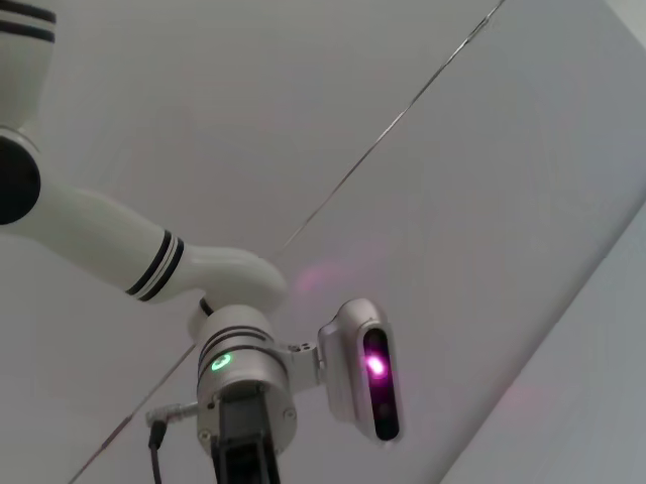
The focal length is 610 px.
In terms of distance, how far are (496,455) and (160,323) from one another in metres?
0.417

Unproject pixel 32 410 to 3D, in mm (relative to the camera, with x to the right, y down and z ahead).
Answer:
(-314, 176, 652)

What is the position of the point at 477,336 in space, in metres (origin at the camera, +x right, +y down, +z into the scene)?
(0.193, 0.121, 0.802)

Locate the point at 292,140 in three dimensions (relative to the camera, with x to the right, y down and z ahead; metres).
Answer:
(-0.046, -0.125, 0.735)

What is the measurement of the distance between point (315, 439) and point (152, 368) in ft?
0.695

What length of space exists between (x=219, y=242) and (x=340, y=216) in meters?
0.151

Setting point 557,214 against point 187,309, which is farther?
point 557,214

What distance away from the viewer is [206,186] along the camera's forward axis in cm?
70.6

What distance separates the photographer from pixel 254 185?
72.2 centimetres

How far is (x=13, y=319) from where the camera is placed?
647mm

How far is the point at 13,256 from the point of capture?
2.130 feet

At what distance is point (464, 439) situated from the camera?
0.795 meters

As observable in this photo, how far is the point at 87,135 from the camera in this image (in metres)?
0.672

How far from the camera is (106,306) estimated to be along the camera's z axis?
672mm

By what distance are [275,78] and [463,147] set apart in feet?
0.851

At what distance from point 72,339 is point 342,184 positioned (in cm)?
35.3

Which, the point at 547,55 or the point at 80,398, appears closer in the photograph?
the point at 80,398

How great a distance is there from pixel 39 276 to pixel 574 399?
0.597m

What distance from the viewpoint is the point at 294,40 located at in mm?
738

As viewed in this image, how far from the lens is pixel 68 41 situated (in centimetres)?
66.8
